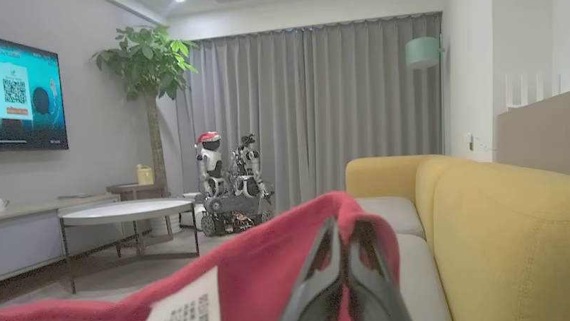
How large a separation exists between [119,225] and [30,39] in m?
1.474

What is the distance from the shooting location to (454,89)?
8.907 ft

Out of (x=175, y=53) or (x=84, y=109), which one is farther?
(x=175, y=53)

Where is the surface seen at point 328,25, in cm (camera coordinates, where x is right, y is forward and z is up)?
(47.2, 382.9, 142.9)

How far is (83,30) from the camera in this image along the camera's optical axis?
10.866ft

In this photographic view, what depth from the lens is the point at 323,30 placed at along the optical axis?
3.887 metres

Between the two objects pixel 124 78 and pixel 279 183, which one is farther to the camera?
pixel 279 183

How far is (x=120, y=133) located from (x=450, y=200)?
130.16 inches

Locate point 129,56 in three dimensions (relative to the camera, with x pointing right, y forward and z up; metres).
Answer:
(-1.383, 3.513, 0.924)

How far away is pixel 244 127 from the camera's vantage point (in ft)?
13.745

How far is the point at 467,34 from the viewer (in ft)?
7.275

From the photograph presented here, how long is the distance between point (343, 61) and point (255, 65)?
0.997 meters

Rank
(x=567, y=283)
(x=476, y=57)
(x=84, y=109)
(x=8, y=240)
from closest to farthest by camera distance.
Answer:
(x=567, y=283)
(x=476, y=57)
(x=8, y=240)
(x=84, y=109)

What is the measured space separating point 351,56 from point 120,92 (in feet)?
7.574

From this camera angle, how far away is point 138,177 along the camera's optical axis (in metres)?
3.309

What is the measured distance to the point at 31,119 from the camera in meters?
2.707

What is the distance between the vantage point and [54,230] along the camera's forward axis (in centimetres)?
251.0
